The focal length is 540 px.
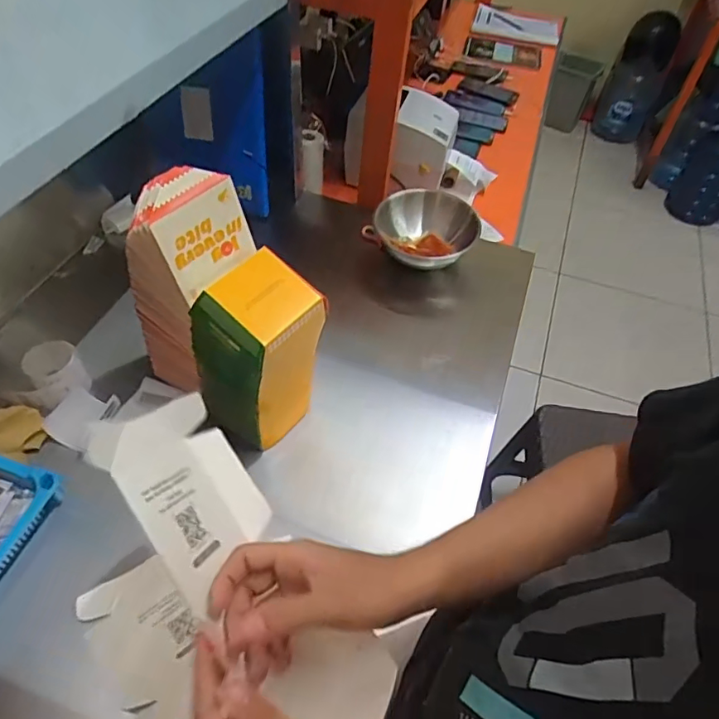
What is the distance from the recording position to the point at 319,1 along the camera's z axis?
2.972 feet

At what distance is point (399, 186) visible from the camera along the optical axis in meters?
1.15

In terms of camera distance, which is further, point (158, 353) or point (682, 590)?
point (158, 353)

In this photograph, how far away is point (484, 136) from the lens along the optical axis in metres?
1.43

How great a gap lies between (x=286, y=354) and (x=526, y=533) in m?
0.50

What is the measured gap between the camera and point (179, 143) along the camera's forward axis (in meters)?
0.94

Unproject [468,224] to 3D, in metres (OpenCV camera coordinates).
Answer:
(0.199, -0.246, 0.976)

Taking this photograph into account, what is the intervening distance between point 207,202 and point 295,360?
12.51 inches

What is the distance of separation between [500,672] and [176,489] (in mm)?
264

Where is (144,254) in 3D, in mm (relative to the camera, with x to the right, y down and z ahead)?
(-230, -112, 573)

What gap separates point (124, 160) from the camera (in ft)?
3.17

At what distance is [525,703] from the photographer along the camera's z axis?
318 mm

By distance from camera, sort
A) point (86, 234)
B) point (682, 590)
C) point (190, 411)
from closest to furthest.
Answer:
point (682, 590) < point (190, 411) < point (86, 234)

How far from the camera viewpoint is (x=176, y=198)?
20.85 inches

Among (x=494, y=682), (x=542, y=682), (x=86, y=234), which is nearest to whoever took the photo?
(x=542, y=682)

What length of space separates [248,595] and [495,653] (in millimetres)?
180

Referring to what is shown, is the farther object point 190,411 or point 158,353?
point 158,353

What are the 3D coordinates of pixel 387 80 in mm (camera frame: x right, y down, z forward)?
(50, -505, 970)

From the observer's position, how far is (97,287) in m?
0.94

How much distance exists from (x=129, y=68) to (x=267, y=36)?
0.45 meters

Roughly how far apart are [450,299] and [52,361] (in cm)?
72.0

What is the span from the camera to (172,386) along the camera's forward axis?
0.79 meters

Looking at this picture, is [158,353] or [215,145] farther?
[215,145]
